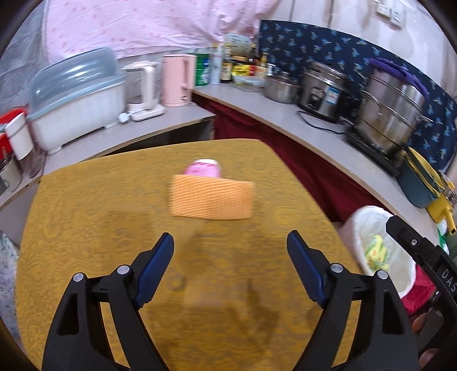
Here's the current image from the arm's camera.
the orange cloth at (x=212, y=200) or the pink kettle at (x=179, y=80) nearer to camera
the orange cloth
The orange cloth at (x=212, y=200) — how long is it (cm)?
13.4 cm
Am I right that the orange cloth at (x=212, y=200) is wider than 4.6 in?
no
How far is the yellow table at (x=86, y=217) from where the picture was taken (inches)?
9.7 in
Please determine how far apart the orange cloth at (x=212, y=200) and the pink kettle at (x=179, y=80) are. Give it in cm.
62.1 cm
